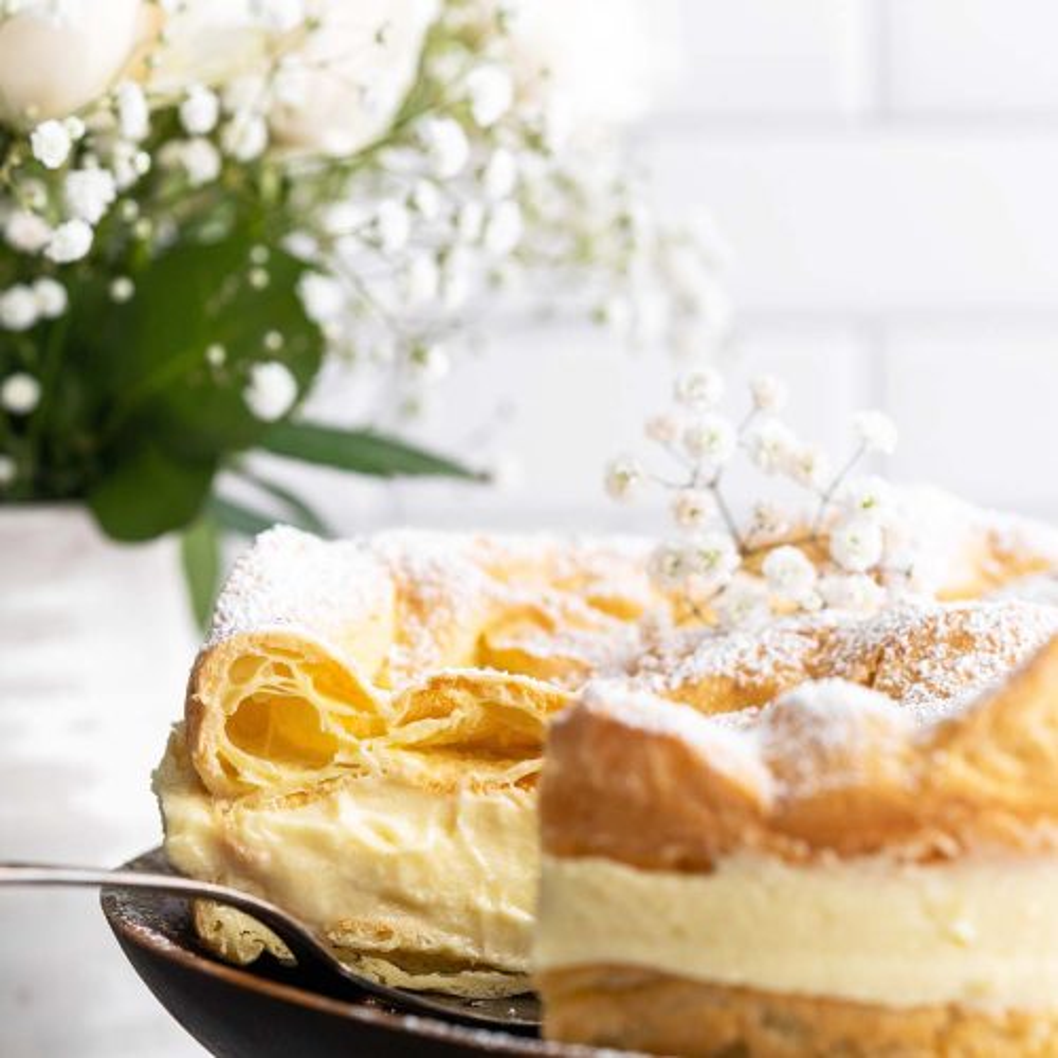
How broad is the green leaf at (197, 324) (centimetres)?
5.6 cm
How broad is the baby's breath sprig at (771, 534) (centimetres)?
4.9 cm
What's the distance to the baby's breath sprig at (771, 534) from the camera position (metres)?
0.635 m
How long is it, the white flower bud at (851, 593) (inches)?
0.5 in
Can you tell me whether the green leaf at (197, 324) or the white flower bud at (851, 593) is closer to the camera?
the white flower bud
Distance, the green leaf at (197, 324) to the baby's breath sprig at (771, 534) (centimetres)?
15.0 cm
